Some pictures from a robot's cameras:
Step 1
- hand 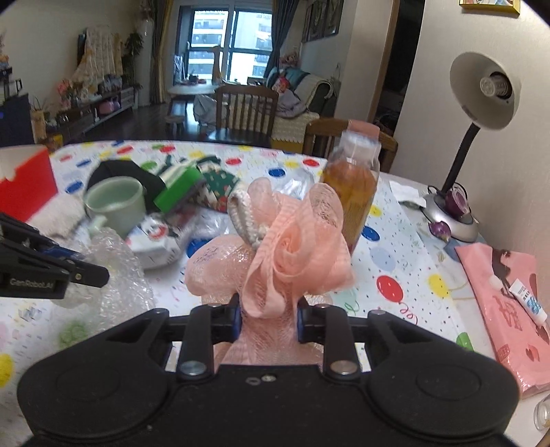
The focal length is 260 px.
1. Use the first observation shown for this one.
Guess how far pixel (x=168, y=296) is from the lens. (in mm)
Approximately 273 mm.
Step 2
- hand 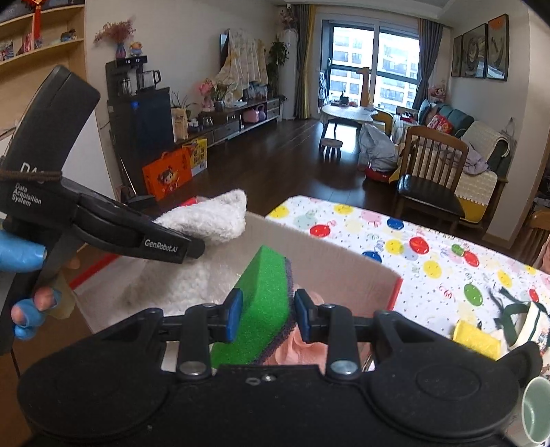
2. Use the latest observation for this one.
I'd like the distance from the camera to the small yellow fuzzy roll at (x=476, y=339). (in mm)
Approximately 235 mm.
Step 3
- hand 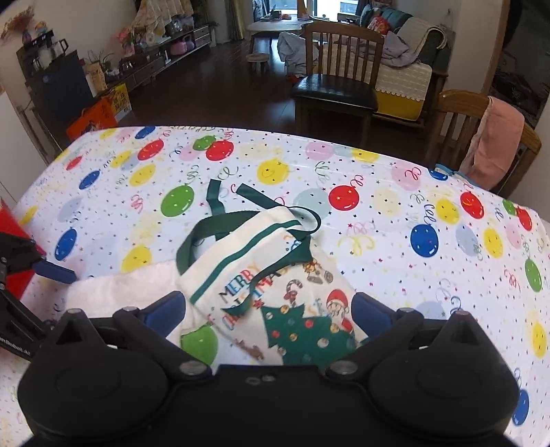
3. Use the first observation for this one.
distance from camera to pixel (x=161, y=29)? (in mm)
Approximately 3143 mm.
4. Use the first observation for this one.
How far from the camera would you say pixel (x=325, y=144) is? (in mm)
Approximately 1037 mm.
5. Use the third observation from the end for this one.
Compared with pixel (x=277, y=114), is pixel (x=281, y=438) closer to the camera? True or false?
True.
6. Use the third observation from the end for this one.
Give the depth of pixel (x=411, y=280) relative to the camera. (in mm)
Approximately 352 mm.
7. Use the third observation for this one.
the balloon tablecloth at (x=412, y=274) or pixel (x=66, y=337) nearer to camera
Pixel (x=66, y=337).
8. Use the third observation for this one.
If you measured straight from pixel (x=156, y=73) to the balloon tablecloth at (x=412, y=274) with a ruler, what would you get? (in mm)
Approximately 3183 mm.
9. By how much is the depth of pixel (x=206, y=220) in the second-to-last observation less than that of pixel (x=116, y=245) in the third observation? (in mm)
36 mm.
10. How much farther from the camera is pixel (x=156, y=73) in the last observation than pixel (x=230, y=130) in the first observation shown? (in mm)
600 mm.
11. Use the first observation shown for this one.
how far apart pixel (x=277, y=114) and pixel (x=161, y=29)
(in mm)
Approximately 3661 mm.
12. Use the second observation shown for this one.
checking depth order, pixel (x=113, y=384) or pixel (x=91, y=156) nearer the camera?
Pixel (x=113, y=384).
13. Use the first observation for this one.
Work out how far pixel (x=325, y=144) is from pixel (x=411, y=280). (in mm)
Approximately 824 mm.
